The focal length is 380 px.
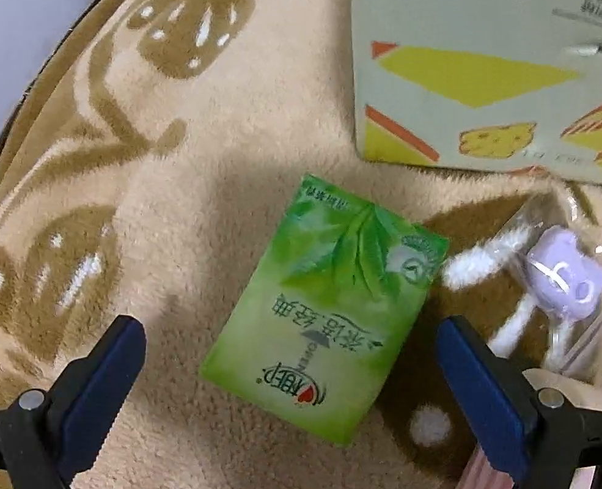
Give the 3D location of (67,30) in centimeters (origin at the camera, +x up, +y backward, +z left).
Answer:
(59.7, -79.6, 66.9)

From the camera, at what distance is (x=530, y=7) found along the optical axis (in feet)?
0.20

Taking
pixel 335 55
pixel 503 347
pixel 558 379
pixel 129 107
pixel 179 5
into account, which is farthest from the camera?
pixel 179 5

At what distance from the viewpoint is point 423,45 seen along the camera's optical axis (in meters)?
0.08

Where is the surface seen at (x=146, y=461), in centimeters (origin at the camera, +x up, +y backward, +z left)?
(-9.4, -13.2, 6.4)

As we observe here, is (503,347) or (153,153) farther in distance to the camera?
(153,153)

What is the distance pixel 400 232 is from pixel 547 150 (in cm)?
7.1

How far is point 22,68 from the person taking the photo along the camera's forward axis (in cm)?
71.4

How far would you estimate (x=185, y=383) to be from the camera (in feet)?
0.46

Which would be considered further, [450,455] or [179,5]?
[179,5]

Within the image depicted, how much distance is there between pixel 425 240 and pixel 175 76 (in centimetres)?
17.2

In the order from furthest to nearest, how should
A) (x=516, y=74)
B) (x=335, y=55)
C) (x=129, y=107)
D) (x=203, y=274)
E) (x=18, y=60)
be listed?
(x=18, y=60) > (x=129, y=107) > (x=335, y=55) > (x=203, y=274) > (x=516, y=74)

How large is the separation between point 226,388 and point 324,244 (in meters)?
0.05

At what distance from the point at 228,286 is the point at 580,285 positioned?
0.14 m

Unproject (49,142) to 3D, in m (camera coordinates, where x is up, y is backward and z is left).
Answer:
(0.064, -0.201, 0.165)

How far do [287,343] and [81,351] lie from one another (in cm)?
11.1

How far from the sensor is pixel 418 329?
135 millimetres

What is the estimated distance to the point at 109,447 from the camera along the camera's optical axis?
135mm

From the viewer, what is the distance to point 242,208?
6.21 inches

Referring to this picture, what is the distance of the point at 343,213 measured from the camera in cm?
11.4

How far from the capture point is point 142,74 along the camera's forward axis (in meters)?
0.20

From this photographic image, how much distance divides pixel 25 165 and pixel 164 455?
0.686 ft
